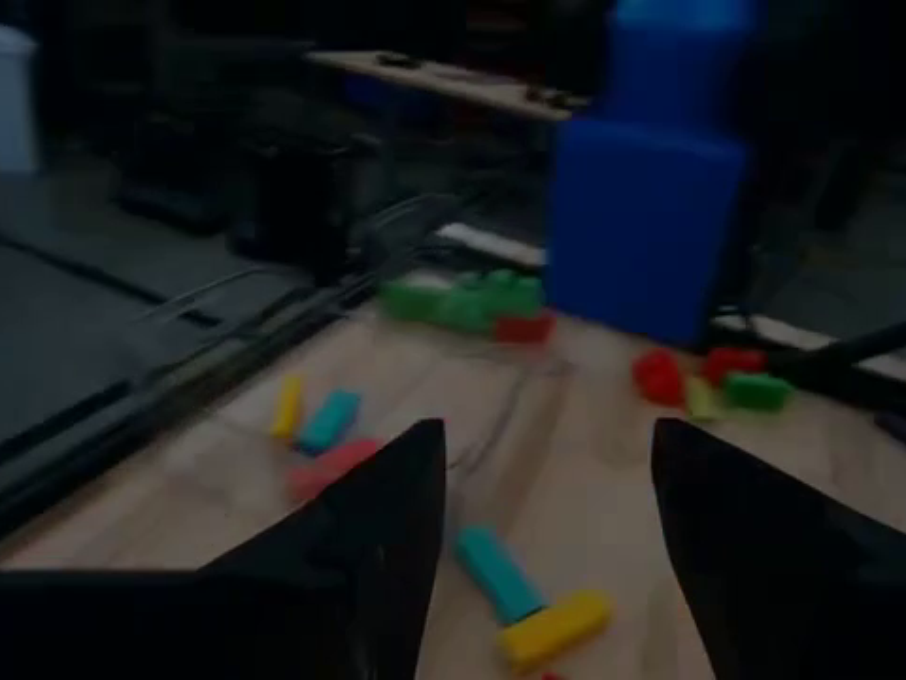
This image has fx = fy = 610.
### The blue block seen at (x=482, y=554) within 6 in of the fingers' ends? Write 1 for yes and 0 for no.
0

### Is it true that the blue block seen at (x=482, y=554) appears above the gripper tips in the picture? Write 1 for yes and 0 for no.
0

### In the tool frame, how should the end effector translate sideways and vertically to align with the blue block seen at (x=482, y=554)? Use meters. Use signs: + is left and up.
[0.024, -0.216]

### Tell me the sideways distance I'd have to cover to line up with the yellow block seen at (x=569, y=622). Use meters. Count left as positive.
-0.031

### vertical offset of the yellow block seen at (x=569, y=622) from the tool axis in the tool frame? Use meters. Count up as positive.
-0.233

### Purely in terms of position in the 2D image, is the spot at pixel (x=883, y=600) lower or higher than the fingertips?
lower

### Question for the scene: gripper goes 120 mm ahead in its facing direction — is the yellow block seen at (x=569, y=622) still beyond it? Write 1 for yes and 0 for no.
1

